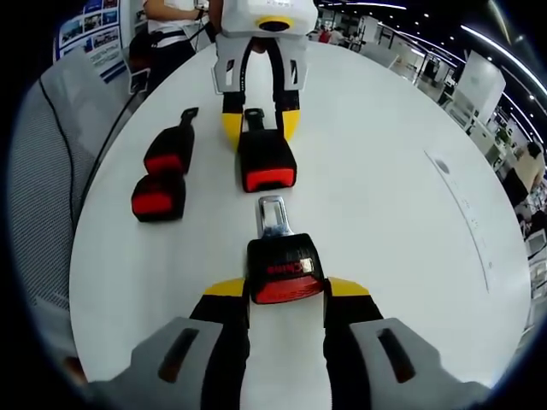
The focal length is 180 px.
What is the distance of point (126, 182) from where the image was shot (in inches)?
6.65

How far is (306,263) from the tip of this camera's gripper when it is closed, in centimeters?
2.7

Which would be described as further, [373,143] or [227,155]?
[373,143]

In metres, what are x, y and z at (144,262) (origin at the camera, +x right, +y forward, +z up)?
(-0.122, 0.124, -0.052)

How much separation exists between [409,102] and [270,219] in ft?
1.934

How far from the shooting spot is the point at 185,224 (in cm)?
15.0

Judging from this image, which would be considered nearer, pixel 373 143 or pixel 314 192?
pixel 314 192

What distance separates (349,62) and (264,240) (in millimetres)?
832

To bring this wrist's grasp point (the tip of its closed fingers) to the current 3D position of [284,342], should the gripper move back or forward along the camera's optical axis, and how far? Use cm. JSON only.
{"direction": "back", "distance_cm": 1.9}

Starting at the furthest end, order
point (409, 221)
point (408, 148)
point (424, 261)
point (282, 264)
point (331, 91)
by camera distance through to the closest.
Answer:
point (331, 91) > point (408, 148) > point (409, 221) > point (424, 261) > point (282, 264)

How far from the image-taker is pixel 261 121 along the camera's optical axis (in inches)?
9.00

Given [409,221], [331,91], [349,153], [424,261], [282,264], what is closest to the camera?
[282,264]

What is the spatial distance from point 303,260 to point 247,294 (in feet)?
0.146

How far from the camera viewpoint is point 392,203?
0.188 m

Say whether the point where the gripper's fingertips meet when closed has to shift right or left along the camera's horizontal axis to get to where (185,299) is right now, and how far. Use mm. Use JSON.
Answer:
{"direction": "left", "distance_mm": 77}

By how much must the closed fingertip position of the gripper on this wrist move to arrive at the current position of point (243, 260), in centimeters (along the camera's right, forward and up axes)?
(-3.3, 1.3, 1.7)

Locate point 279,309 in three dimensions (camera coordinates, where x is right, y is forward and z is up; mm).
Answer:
(0, 120, -79)

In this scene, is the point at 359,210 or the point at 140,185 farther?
the point at 359,210

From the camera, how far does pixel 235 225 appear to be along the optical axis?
0.155 metres

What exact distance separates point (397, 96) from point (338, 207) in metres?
0.510

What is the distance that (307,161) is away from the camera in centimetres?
20.8

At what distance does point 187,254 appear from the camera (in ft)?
0.444

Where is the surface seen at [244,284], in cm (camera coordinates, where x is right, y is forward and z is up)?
(-2.0, 9.8, -4.7)

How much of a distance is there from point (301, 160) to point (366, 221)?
3.97 inches

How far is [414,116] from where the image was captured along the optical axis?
33.8 centimetres

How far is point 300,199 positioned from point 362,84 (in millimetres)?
451

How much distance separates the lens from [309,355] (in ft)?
0.329
